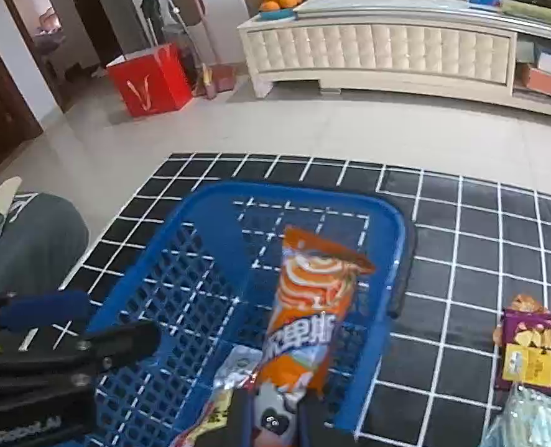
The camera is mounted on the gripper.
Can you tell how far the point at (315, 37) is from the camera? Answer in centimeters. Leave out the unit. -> 145.4
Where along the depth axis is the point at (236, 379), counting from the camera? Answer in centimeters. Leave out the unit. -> 28.5
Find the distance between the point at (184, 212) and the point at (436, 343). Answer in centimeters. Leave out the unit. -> 22.6
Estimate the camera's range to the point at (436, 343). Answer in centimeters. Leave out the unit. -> 28.5
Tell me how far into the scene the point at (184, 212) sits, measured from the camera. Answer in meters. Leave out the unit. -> 0.278
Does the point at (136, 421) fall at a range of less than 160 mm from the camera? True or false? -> False.
